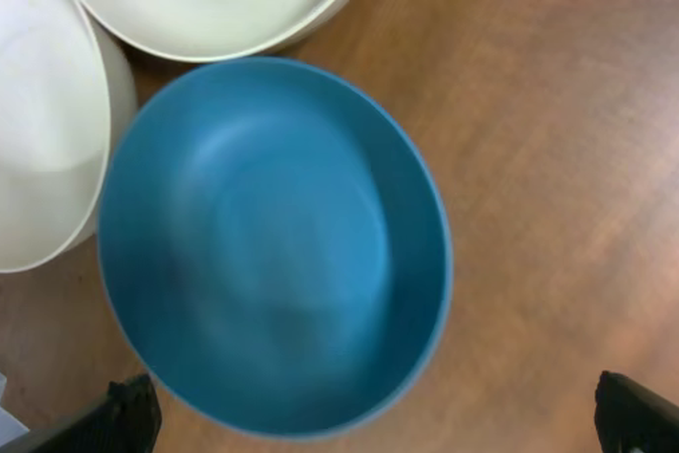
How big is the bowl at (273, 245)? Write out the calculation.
Real size: about 20.1 cm
Edge pixels: (187, 75), (360, 421)
Apparent size = sqrt((360 - 187)^2 + (421 - 75)^2) = 387 px
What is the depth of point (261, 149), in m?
0.265
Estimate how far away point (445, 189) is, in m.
0.244
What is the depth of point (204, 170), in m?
0.267
